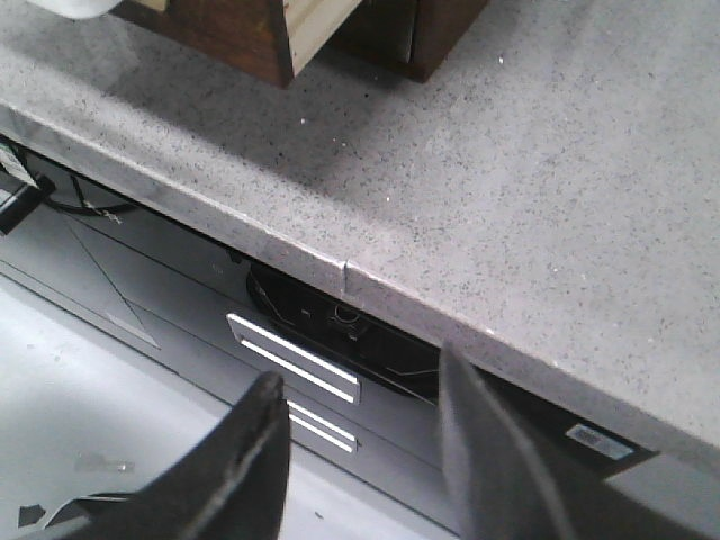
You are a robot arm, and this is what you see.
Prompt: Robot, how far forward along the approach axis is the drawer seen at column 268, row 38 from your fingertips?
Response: About 169 millimetres

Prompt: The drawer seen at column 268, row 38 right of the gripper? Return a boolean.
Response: False

